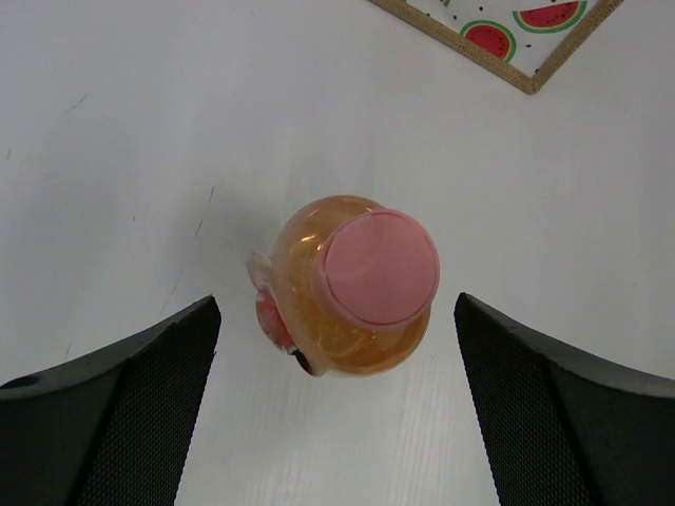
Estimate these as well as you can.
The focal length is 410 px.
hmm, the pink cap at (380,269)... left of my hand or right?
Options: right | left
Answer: right
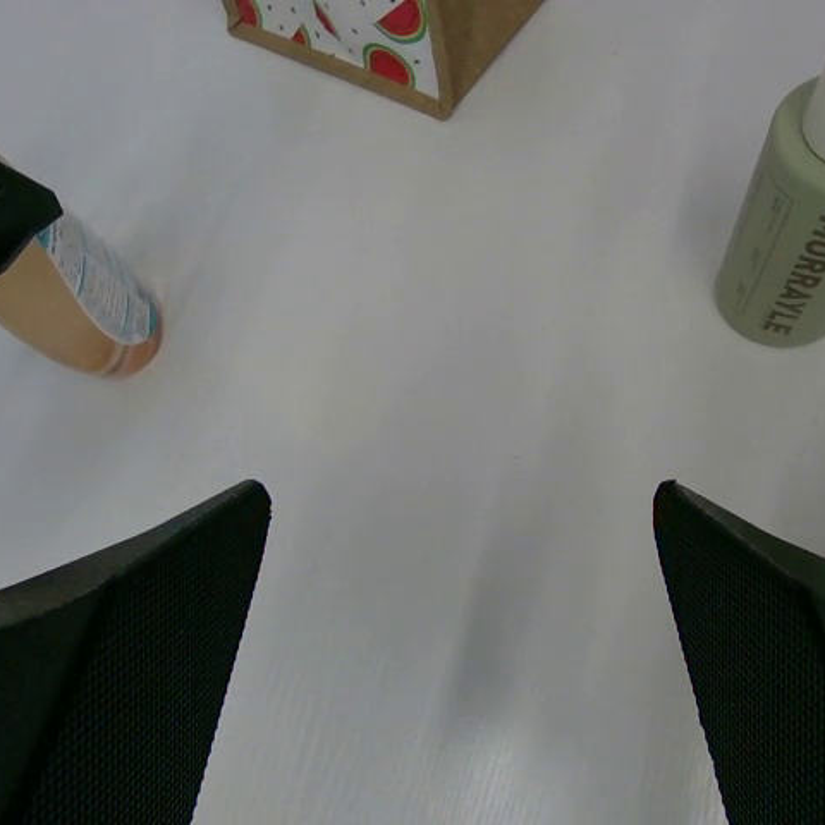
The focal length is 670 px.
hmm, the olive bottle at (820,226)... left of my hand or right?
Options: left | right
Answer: right
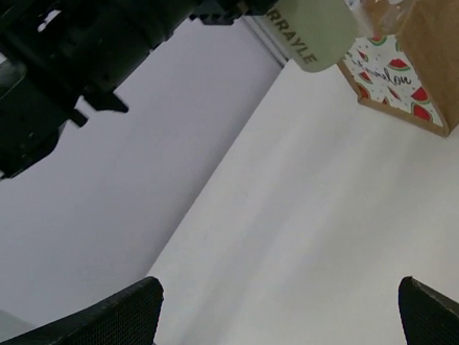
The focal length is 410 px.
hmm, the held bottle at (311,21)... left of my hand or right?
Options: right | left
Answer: right
